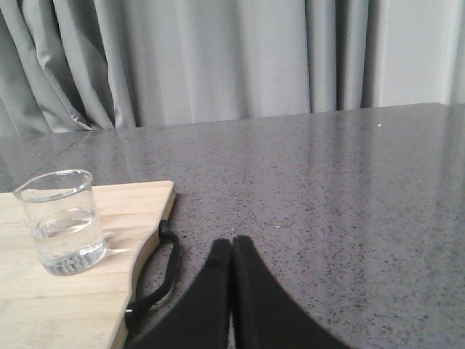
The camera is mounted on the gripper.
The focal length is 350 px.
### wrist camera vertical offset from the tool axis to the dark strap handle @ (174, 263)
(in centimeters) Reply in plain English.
From the hand camera's perspective, the dark strap handle @ (174, 263) is offset from the gripper centerline by 8.9 cm down.

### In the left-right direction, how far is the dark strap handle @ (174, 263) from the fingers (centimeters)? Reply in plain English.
Measured sideways from the fingers, the position of the dark strap handle @ (174, 263) is 4.4 cm left.

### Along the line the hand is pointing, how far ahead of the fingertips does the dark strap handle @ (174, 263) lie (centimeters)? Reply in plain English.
The approach depth from the fingertips to the dark strap handle @ (174, 263) is about 12.5 cm.

